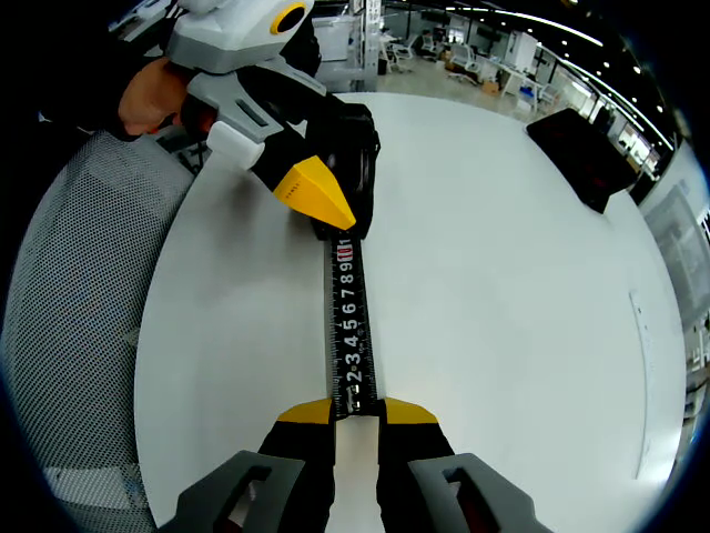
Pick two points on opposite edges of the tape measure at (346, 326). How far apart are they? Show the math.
Real size ≈ 2.1 cm
Endpoints: (329, 327), (368, 325)
Size in the image = √((368 - 329)² + (327 - 325)²) = 39 px
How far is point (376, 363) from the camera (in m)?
0.141
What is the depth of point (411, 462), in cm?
5.4
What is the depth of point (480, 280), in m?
0.167
